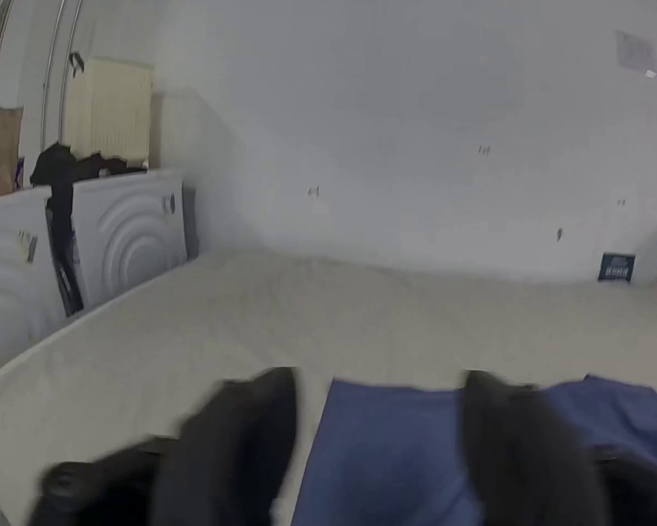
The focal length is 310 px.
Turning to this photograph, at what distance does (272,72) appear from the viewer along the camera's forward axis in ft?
3.708

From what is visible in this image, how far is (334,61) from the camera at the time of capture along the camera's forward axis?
1.038 m

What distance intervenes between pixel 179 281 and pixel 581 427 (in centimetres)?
108.0

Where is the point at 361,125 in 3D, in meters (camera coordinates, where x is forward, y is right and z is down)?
(1.084, 0.113, -0.510)

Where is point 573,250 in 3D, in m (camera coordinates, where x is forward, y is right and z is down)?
(0.951, 0.933, -0.030)

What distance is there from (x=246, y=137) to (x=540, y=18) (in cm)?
129.4

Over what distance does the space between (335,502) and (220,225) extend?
1.293 metres

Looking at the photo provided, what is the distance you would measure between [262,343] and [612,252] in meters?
1.297

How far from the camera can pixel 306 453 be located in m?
0.396

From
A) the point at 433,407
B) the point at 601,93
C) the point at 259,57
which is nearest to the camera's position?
the point at 433,407

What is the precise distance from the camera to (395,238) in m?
1.165

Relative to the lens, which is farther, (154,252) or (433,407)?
(154,252)

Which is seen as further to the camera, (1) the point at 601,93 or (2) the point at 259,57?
(2) the point at 259,57

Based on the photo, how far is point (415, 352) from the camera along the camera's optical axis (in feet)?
2.047

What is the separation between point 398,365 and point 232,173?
1100 mm

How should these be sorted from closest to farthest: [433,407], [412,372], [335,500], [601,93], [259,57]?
[335,500] < [433,407] < [412,372] < [601,93] < [259,57]

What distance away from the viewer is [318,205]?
1.230 m

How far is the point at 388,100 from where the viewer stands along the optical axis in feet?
3.357

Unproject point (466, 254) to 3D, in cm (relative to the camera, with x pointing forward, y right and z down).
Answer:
(109.5, 51.4, -2.8)

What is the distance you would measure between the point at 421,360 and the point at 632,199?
1.103 m

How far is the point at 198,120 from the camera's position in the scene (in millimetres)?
1309

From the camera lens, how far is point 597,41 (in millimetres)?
663
